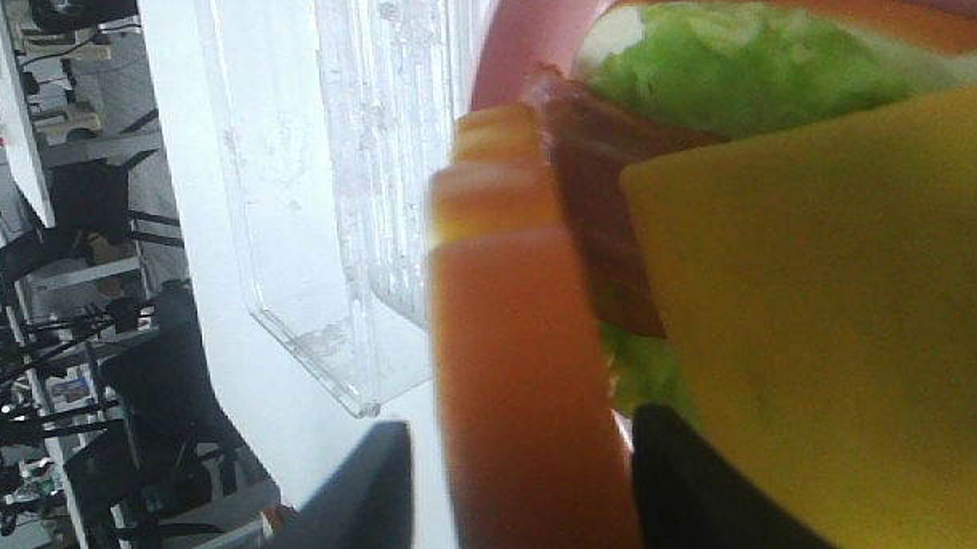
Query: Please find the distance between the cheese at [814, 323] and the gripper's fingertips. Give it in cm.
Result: 6
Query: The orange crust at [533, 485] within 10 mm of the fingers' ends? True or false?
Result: false
